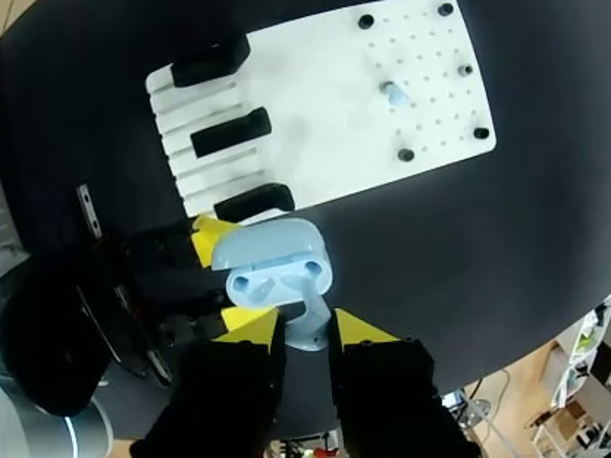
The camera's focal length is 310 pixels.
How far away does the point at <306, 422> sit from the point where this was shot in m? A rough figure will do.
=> 0.37 m.
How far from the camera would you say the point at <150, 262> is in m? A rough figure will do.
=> 0.14 m.
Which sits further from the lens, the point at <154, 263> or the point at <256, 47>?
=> The point at <256, 47>.
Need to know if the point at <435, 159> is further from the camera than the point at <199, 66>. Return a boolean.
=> True
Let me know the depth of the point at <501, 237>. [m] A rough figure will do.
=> 0.29 m.
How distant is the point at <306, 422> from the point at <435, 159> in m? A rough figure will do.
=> 0.37 m.
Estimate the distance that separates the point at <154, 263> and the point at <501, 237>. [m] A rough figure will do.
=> 0.32 m.
